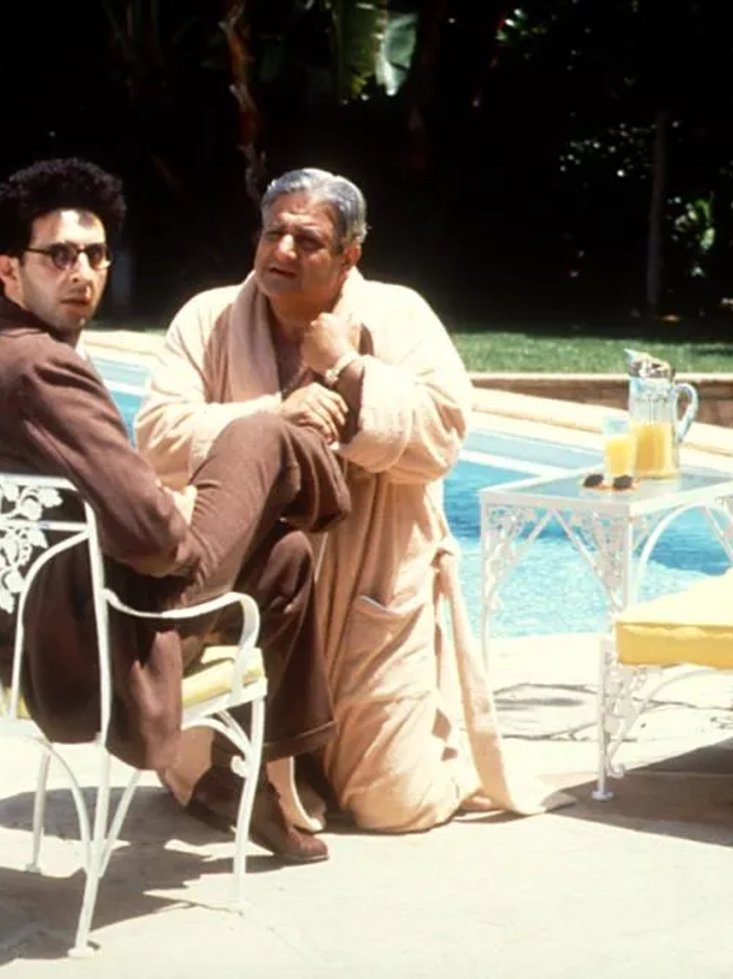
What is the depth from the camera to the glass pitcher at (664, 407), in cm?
609.4
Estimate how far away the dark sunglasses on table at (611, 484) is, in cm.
596.5
